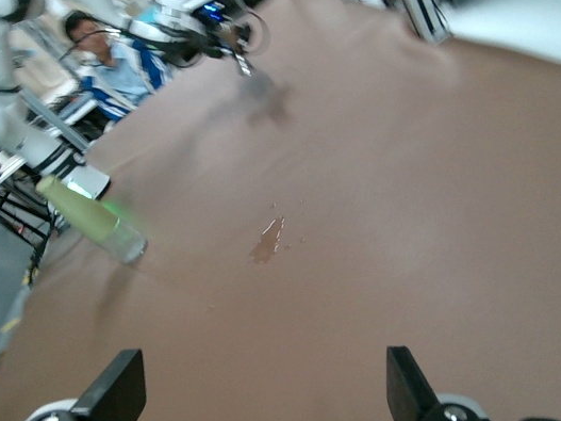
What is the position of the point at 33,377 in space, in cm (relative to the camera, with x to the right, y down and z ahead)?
(-48.9, 33.1, 83.3)

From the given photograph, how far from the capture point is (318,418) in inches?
16.82

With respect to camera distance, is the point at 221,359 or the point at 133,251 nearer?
the point at 221,359

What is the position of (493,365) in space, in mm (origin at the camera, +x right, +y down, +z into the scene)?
(190, 138, 361)

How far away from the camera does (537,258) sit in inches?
15.63

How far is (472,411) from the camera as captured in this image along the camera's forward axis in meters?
0.104

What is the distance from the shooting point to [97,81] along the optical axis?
2394 millimetres

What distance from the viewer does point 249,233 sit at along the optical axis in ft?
2.342

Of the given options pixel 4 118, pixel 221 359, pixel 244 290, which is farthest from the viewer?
pixel 4 118

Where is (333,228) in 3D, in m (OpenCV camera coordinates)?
(0.078, 0.026, 0.599)

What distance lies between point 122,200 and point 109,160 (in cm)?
44.9

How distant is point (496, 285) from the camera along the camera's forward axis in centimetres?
40.5

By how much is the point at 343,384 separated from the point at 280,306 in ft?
0.501

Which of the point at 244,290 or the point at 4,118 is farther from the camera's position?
the point at 4,118

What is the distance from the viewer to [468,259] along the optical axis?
44.1cm

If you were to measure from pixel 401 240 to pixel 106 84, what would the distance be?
2346mm

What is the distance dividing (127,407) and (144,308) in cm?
66.2

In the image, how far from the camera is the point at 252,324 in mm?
571

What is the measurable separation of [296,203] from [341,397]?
13.28 inches

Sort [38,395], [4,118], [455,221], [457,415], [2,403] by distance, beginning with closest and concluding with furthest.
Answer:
1. [457,415]
2. [455,221]
3. [38,395]
4. [2,403]
5. [4,118]

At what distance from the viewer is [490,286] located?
1.338 ft

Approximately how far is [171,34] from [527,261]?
3.002 ft

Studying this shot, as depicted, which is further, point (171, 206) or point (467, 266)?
point (171, 206)
